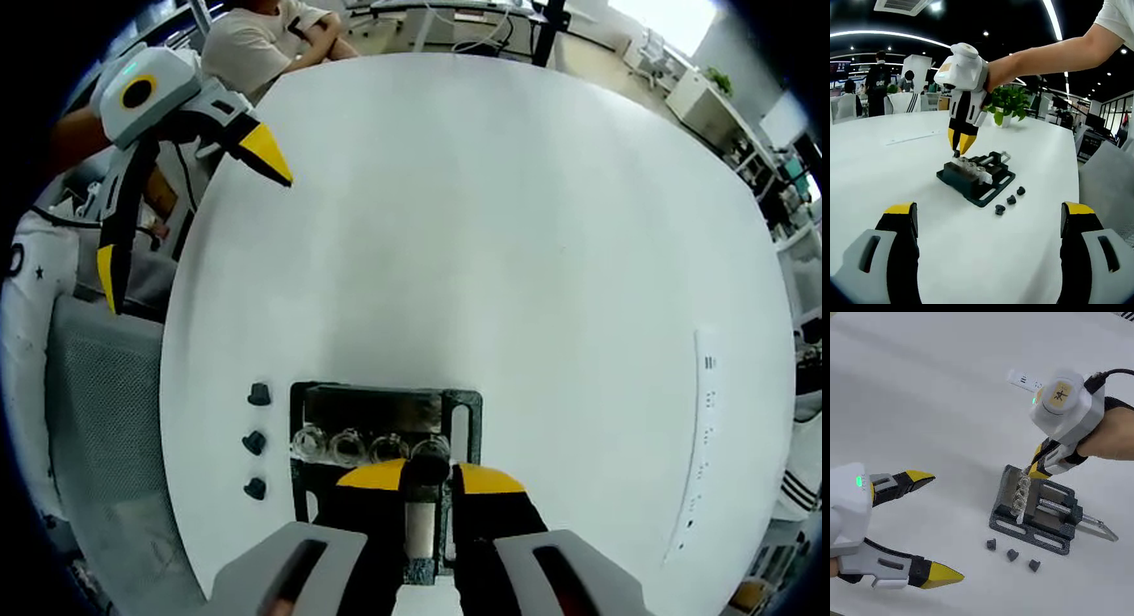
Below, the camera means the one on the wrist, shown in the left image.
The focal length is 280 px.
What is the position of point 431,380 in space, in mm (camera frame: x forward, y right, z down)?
(189, 14, 50)

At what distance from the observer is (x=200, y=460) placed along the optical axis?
17.8 cm

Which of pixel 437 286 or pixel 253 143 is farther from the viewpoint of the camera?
pixel 437 286

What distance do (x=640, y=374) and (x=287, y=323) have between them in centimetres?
30.5

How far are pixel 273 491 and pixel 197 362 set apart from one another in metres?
0.14

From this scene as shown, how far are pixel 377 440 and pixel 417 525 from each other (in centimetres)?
7.1

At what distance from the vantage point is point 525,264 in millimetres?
209

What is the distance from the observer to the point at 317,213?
0.23 m

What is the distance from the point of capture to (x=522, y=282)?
205 millimetres

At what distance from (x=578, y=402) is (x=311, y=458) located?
0.631 feet

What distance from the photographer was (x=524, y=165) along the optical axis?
0.24m

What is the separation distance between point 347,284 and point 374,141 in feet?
0.54

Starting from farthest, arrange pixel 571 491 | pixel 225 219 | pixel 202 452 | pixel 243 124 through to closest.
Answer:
pixel 225 219 > pixel 202 452 > pixel 571 491 > pixel 243 124

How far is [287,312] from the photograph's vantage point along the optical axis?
20.9cm

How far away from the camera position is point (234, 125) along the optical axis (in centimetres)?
12.4

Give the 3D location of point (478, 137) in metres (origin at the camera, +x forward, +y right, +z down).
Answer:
(0.250, 0.069, -0.183)

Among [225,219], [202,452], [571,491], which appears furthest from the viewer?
[225,219]

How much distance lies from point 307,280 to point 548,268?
19.5cm

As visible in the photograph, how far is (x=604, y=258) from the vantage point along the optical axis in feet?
0.68

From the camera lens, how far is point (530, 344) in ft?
0.63

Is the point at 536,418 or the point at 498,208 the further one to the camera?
the point at 498,208

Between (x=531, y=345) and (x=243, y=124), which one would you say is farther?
(x=531, y=345)

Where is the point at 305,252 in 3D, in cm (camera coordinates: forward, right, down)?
(22.3, -9.0, -4.9)
